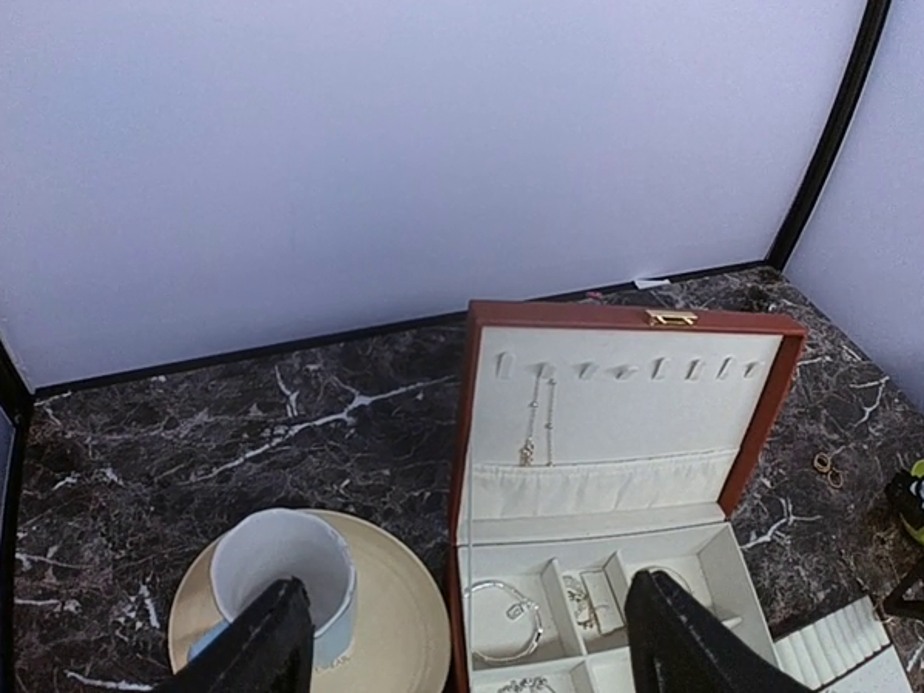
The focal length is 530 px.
Query: To back off from the mixed jewelry at (x=525, y=607), should the gripper head right or left in the camera's view?
Result: Left.
Query: Suppose the picture is rotated 270 degrees counterclockwise. Is the jewelry box at (x=614, y=423) then in the top or bottom half?
Result: Bottom.
Query: Would it be wrong to say the part of the jewelry box at (x=614, y=423) is in the left half of the picture?
Result: Yes.
